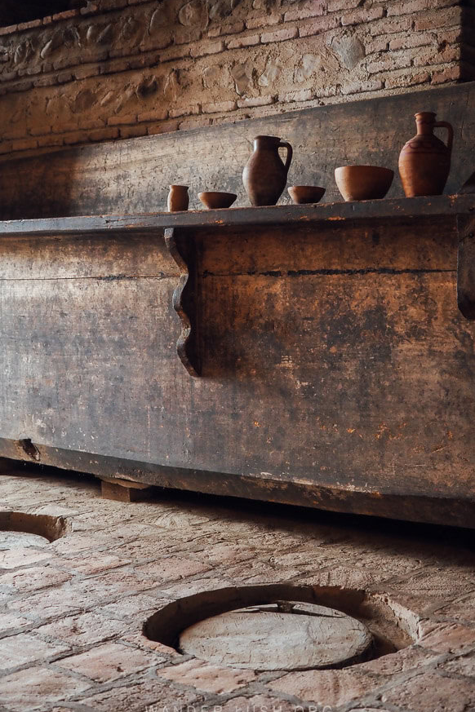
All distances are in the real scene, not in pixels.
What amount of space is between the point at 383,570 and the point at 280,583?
17.9 inches

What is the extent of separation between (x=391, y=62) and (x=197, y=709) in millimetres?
3822

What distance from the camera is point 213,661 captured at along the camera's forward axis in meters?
2.45

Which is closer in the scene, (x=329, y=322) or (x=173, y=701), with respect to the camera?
(x=173, y=701)

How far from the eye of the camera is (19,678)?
2.28 meters

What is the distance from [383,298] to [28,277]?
2.29 meters

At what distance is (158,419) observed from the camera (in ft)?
13.6

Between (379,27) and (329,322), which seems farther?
(379,27)

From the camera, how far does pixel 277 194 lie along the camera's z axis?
3733 mm

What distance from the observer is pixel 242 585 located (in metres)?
3.02

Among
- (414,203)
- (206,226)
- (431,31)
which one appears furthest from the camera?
(431,31)

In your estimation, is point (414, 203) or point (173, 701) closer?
point (173, 701)

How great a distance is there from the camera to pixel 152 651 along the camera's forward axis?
8.11ft

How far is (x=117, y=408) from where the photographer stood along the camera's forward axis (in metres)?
4.31

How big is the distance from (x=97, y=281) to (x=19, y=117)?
2.65 meters

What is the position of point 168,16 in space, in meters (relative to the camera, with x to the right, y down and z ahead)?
(-0.48, -2.35, 5.57)

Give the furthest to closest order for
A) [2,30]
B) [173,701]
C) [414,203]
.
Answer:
[2,30]
[414,203]
[173,701]

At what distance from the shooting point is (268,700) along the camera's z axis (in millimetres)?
2124

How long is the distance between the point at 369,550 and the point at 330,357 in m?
0.86

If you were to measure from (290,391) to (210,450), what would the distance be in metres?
0.56

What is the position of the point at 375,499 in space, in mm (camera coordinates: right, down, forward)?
(583, 609, 3411)

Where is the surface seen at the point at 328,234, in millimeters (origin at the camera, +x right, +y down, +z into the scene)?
(399, -533, 3526)

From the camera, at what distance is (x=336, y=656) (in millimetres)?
2459
